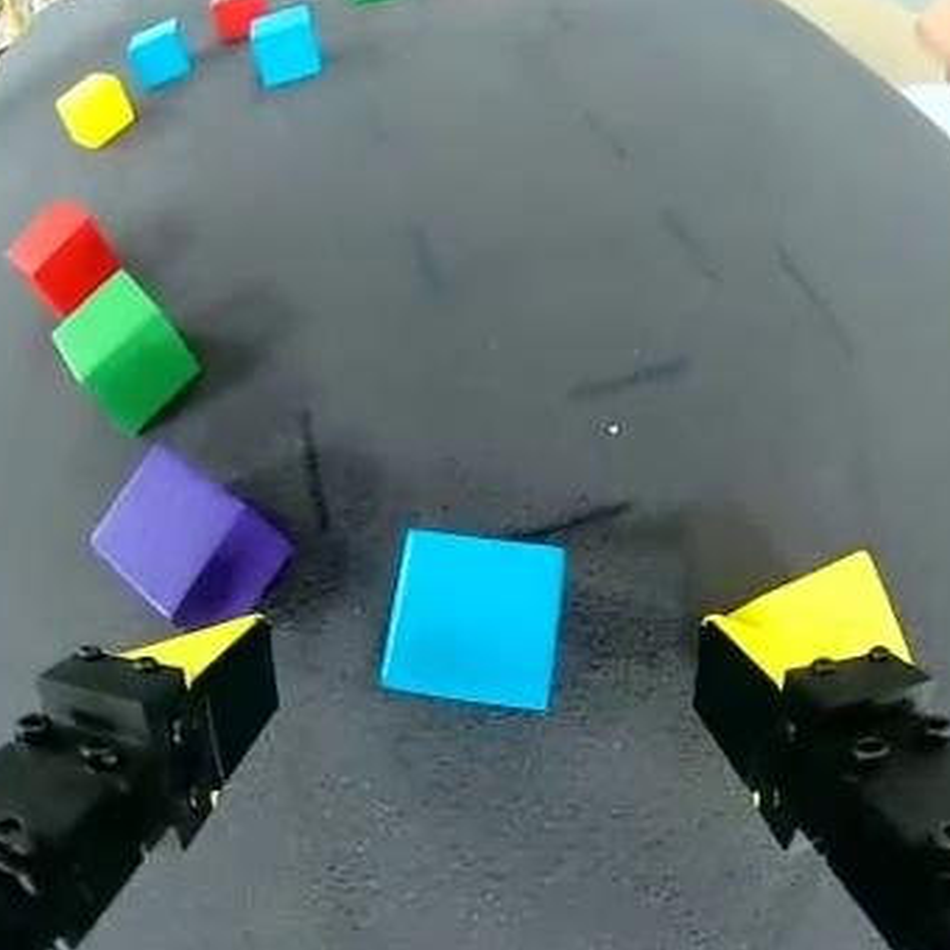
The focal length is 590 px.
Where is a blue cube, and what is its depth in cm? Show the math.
Position in the image: (479, 604)
Edges: (392, 610), (556, 630)
Apparent size = √((556 − 392)² + (630 − 610)²) = 165 px
Actual size ≈ 2.9 cm
Distance = focal length × actual size / apparent size = 590 × 2.9 / 165 = 10.4 cm
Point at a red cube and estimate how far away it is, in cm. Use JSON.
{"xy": [62, 255], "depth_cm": 15.5}
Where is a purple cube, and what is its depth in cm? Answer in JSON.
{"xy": [199, 551], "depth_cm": 10.3}
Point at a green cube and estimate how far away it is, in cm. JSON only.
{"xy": [127, 353], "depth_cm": 13.3}
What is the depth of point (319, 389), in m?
0.157
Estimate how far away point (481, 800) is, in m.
0.108
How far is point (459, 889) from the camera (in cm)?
9.7
